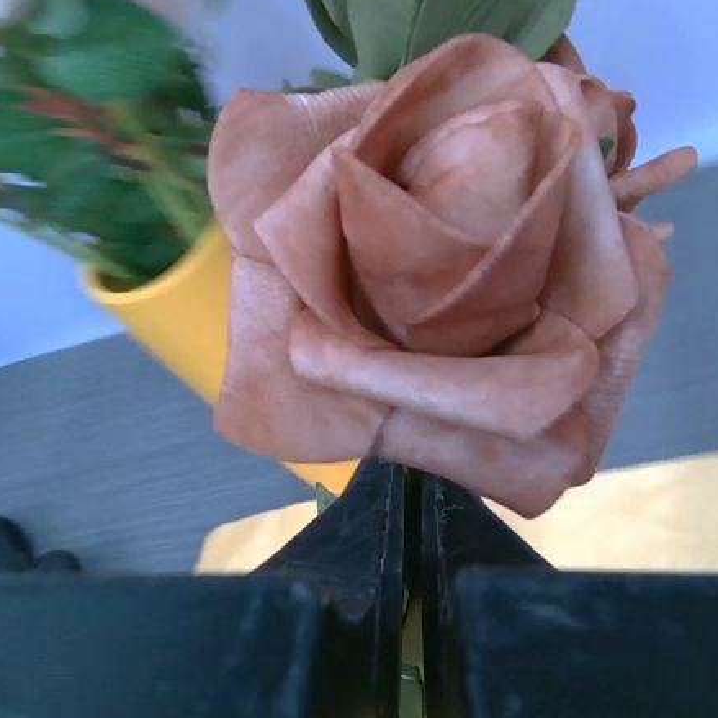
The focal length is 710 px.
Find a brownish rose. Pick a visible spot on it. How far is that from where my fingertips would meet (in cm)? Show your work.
Where the fingertips would meet: pixel (416, 460), depth ~ 14.9 cm
Brownish rose: pixel (448, 283), depth ~ 7.8 cm
Forward = object depth - fingertip depth = 7.8 - 14.9 = -7.1 cm
Right of the fingertips ~ 0.5 cm
Down from the fingertips ~ -2.7 cm
Distance = sqrt(forward**2 + right**2 + down**2) = sqrt((-7.1)**2 + 0.5**2 + (-2.7)**2) = 7.6 cm
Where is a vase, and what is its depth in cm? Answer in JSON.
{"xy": [174, 311], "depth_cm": 34.2}
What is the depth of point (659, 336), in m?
0.529
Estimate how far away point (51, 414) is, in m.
0.772
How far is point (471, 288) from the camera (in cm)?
7.8
